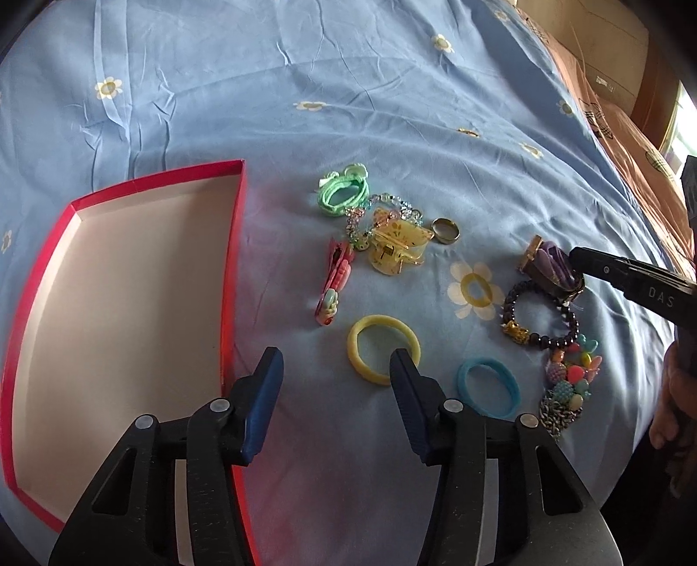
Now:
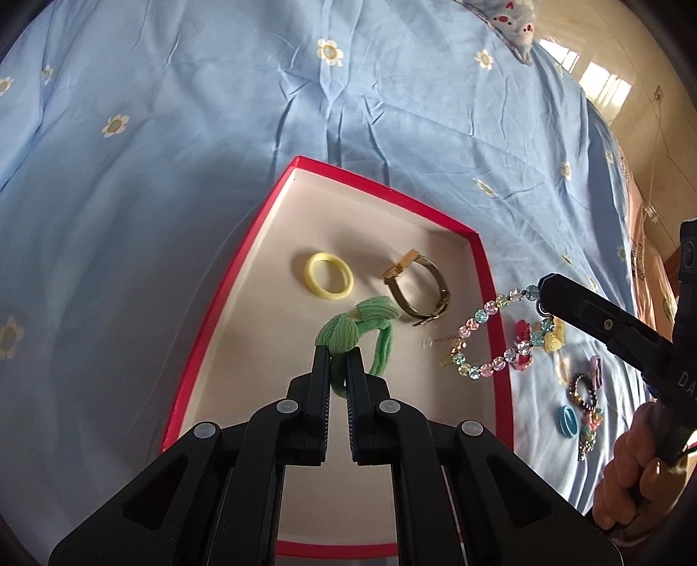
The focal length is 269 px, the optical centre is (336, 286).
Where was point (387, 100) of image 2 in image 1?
[177, 90]
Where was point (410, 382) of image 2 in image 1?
[124, 379]
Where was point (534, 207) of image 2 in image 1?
[405, 96]
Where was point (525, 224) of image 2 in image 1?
[374, 115]
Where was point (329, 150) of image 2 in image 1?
[129, 170]
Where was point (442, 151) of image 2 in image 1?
[250, 98]
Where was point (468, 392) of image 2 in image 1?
[199, 382]
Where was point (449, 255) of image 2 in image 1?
[210, 207]
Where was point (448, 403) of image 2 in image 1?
[167, 400]
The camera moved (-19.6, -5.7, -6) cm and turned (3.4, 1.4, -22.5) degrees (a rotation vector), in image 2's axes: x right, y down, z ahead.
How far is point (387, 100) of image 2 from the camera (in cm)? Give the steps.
Same point in image 1: (177, 90)
Lens distortion: too large to triangulate
Depth ≈ 34.3 cm
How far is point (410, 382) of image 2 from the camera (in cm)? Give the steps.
Same point in image 1: (124, 379)
Lens distortion: too large to triangulate
Depth ≈ 17.3 cm
